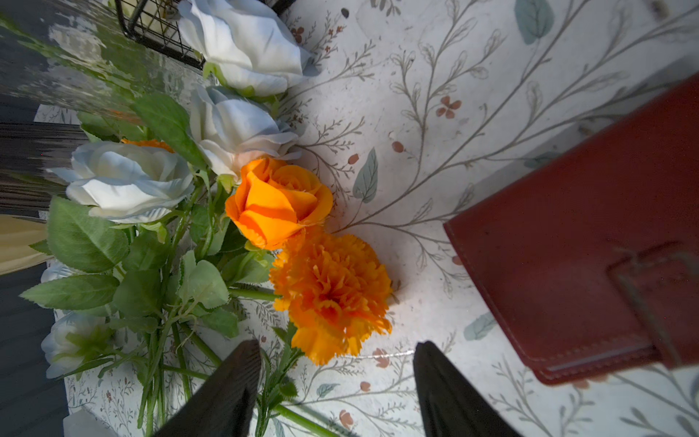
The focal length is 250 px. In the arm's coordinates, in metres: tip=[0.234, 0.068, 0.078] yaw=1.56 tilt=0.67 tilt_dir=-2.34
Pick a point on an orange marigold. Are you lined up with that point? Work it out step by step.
Orange marigold: pixel (332, 291)
Going straight down, the gripper lands at: (375, 318)
Gap right in the picture ≈ -0.021 m
Gap up in the picture ≈ 0.012 m
Picture right, in the arm's axes = (cos(yaw), sin(yaw)) = (cos(1.56), sin(1.56)) = (0.011, 1.000)
Picture up, in the arm's axes = (-sin(yaw), cos(yaw)) = (-1.000, 0.011)
Move = gap right × picture right + gap up × picture up = -0.021 × (0.011, 1.000) + 0.012 × (-1.000, 0.011) = (-0.012, -0.021) m
Goal = tip + move = (0.234, 0.068) + (-0.012, -0.021) = (0.222, 0.047) m
Distance to move = √((-0.012)² + (-0.021)²) = 0.024 m
Lined up (within 0.02 m)? 0.024 ≥ 0.02, so no
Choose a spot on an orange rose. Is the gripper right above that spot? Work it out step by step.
Orange rose: pixel (278, 200)
Going straight down, the gripper lands at: (375, 318)
Gap right in the picture ≈ -0.054 m
Gap up in the picture ≈ 0.056 m
Picture right, in the arm's axes = (cos(yaw), sin(yaw)) = (cos(1.56), sin(1.56)) = (0.011, 1.000)
Picture up, in the arm's axes = (-sin(yaw), cos(yaw)) = (-1.000, 0.011)
Move = gap right × picture right + gap up × picture up = -0.054 × (0.011, 1.000) + 0.056 × (-1.000, 0.011) = (-0.057, -0.053) m
Goal = tip + move = (0.234, 0.068) + (-0.057, -0.053) = (0.177, 0.015) m
Distance to move = √((-0.057)² + (-0.053)²) = 0.078 m
Lined up (within 0.02 m)? 0.078 ≥ 0.02, so no
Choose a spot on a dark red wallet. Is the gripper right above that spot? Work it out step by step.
Dark red wallet: pixel (586, 245)
Going straight down, the gripper lands at: (375, 318)
Gap right in the picture ≈ 0.082 m
Gap up in the picture ≈ 0.040 m
Picture right, in the arm's axes = (cos(yaw), sin(yaw)) = (cos(1.56), sin(1.56)) = (0.011, 1.000)
Picture up, in the arm's axes = (-sin(yaw), cos(yaw)) = (-1.000, 0.011)
Move = gap right × picture right + gap up × picture up = 0.082 × (0.011, 1.000) + 0.040 × (-1.000, 0.011) = (-0.039, 0.082) m
Goal = tip + move = (0.234, 0.068) + (-0.039, 0.082) = (0.195, 0.150) m
Distance to move = √((-0.039)² + 0.082²) = 0.091 m
Lined up (within 0.02 m)? 0.091 ≥ 0.02, so no
